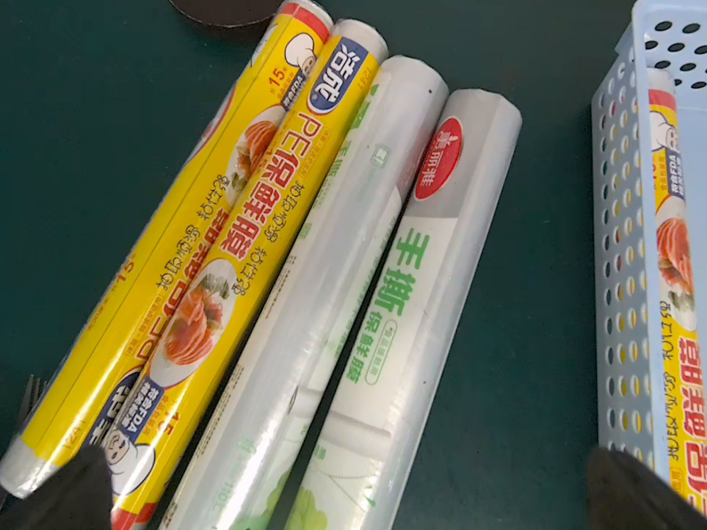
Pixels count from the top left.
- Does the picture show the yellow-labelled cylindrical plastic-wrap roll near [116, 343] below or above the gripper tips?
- In the picture, the yellow-labelled cylindrical plastic-wrap roll near [116, 343] is above the gripper tips.
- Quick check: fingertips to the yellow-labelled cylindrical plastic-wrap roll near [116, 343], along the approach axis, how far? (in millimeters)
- Something like 141 millimeters.
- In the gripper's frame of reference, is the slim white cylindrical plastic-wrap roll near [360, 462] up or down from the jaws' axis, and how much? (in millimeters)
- The up/down move of the end effector in its own frame that lines it up with the slim white cylindrical plastic-wrap roll near [360, 462] is 120 millimeters down.
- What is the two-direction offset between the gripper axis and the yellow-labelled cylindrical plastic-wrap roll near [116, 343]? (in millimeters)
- The gripper should go 127 millimeters to the left and 96 millimeters down.
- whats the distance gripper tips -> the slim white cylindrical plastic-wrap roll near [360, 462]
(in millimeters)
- Something like 152 millimeters.
